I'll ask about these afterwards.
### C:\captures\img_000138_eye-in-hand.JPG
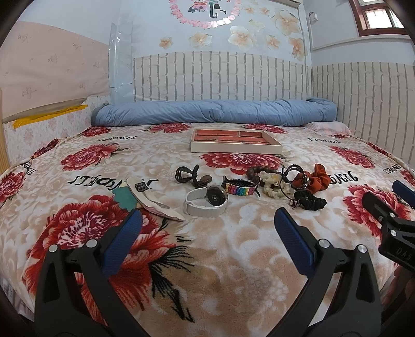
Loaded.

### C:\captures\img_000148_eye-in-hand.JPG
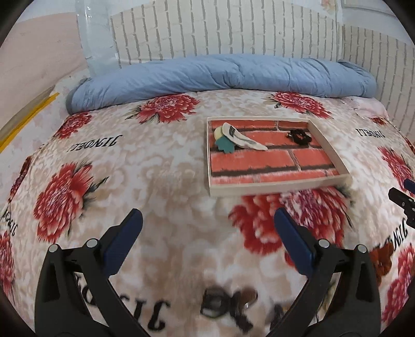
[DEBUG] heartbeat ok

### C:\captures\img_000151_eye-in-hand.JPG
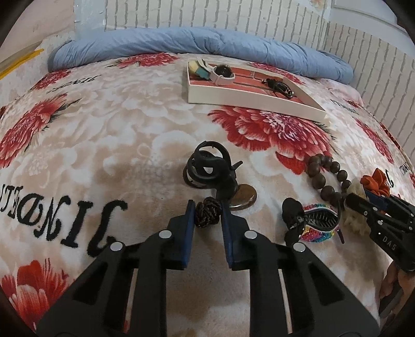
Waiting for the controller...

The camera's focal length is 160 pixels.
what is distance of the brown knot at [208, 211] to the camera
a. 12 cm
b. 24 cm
a

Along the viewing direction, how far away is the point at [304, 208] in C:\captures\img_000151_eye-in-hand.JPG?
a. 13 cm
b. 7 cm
a

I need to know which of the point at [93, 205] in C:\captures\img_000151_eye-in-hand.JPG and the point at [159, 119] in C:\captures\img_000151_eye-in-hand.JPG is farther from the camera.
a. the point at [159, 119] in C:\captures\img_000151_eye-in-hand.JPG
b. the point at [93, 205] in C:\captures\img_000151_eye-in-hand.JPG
a

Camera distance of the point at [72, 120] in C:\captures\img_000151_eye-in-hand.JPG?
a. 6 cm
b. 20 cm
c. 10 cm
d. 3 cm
b

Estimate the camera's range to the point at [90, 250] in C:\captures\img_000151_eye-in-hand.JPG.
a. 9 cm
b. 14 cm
a

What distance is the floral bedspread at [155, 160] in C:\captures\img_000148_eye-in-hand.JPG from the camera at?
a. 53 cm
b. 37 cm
b

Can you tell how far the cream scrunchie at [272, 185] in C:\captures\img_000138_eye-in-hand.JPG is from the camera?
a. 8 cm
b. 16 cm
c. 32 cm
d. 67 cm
c

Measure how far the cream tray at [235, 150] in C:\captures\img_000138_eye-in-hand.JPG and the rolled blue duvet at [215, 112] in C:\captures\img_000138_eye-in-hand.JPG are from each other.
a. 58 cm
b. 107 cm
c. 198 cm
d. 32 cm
a

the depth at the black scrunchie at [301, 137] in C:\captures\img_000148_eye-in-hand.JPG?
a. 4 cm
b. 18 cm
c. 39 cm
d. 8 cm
c

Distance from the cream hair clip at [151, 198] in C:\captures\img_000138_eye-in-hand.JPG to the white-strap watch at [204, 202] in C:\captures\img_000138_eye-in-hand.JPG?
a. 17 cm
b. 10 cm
b

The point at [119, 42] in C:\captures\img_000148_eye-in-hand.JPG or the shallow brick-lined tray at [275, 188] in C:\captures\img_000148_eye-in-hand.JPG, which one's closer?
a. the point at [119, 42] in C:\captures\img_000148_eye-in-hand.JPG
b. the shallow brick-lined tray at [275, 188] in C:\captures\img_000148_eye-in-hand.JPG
b

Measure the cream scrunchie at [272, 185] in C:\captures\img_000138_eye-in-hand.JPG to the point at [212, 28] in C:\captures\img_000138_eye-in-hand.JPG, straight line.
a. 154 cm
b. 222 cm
a

